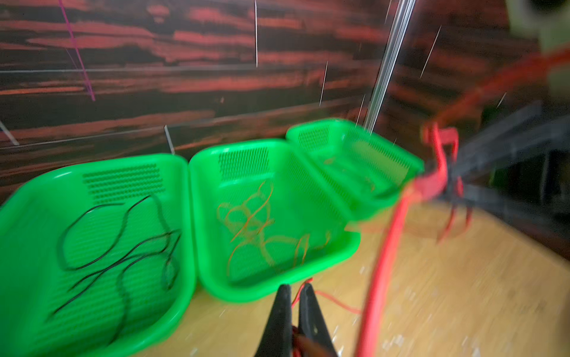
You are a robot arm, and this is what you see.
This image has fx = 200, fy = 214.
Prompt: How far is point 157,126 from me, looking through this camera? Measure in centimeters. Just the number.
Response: 45.0

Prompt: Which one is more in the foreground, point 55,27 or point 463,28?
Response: point 55,27

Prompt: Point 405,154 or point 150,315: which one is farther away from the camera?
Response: point 405,154

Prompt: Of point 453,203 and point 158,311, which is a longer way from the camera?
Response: point 158,311

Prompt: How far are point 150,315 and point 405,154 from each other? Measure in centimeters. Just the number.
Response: 65.7

